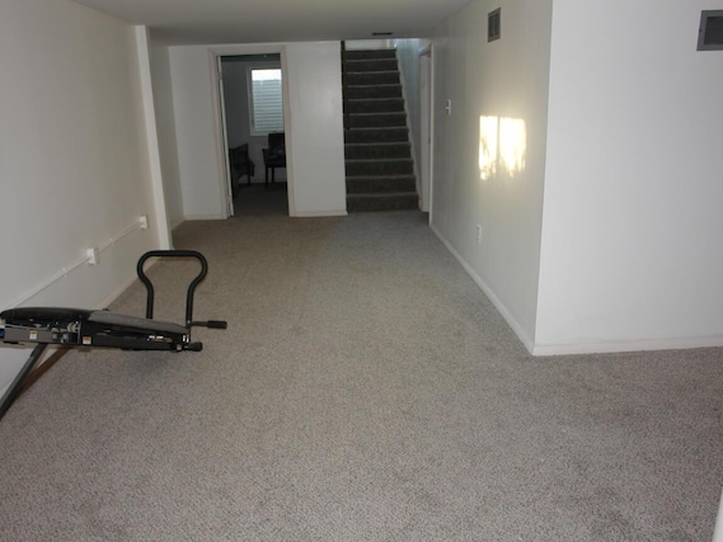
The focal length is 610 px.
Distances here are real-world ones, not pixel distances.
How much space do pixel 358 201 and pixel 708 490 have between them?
240 inches

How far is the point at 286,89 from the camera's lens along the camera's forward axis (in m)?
7.39

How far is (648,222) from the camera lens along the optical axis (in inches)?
129

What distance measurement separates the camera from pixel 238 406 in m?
2.93

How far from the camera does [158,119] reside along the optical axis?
5868 mm

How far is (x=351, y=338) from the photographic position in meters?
3.75

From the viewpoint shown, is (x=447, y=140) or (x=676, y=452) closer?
(x=676, y=452)

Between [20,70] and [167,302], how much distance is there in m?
1.85

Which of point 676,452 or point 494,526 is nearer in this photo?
point 494,526

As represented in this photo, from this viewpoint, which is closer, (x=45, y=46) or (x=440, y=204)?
(x=45, y=46)

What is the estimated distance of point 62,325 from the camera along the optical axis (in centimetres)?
240

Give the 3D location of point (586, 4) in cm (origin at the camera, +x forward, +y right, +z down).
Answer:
(295, 107, -128)

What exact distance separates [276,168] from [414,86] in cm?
355

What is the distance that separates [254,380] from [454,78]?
3.42 m

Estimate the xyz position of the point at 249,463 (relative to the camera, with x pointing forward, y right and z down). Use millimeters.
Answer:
(2457, -452, 780)

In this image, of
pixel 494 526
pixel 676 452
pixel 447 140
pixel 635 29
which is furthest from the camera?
pixel 447 140

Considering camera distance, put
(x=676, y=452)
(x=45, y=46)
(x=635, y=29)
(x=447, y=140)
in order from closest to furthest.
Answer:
(x=676, y=452) → (x=635, y=29) → (x=45, y=46) → (x=447, y=140)

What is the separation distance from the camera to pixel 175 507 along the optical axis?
220cm

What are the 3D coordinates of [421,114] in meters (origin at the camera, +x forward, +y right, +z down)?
(7.48, 0.73, -1.91)

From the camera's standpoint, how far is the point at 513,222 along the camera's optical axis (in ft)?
12.4

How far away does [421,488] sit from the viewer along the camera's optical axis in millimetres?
2287

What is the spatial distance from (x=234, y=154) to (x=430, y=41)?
14.2 feet

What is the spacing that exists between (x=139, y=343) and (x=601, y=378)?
7.57 feet
